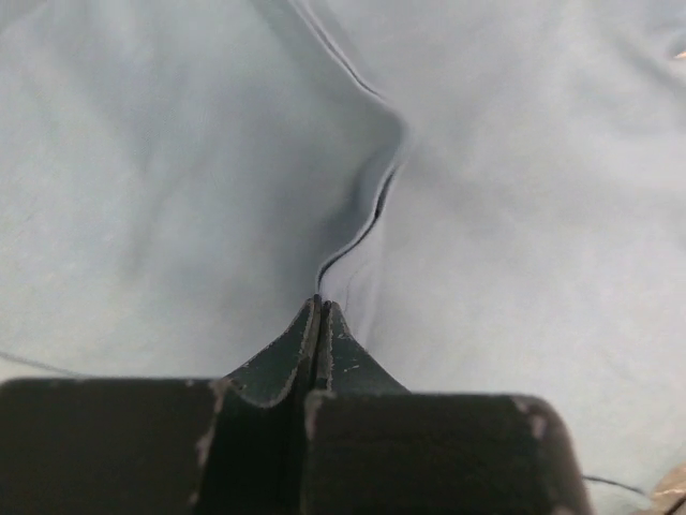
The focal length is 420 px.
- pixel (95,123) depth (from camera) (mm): 149
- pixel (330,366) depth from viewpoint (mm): 87
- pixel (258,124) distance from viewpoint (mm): 166
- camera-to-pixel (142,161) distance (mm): 159
